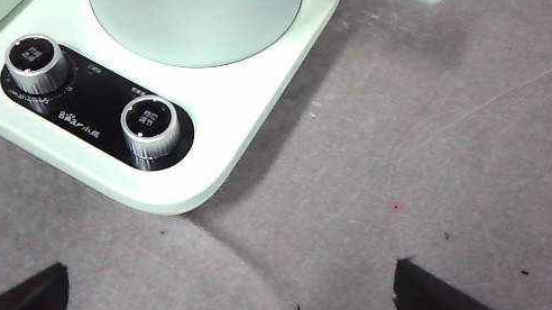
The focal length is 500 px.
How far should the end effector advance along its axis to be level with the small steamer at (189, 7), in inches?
~7.6 inches.
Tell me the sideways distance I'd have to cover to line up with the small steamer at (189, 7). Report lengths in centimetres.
2.4 centimetres to the left.
